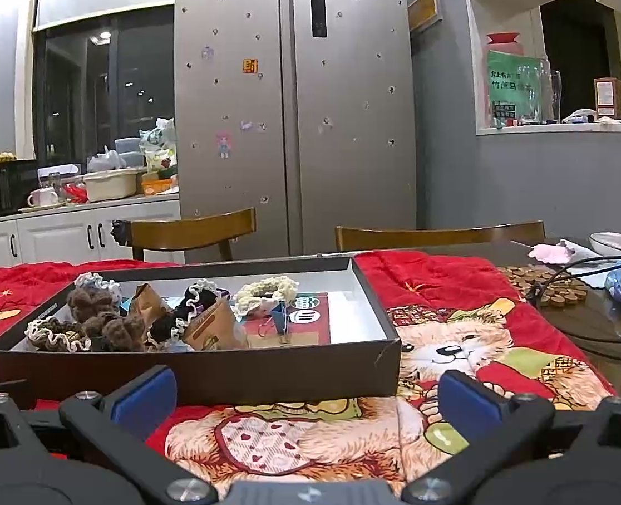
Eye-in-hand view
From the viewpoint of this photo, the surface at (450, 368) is 0.293 m away.
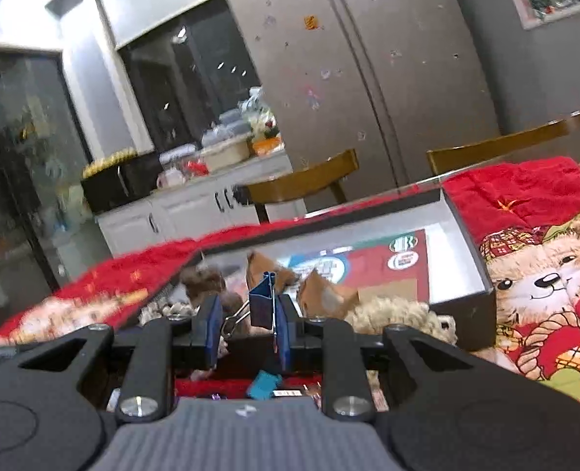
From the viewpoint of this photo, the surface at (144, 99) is 2.357 m away.
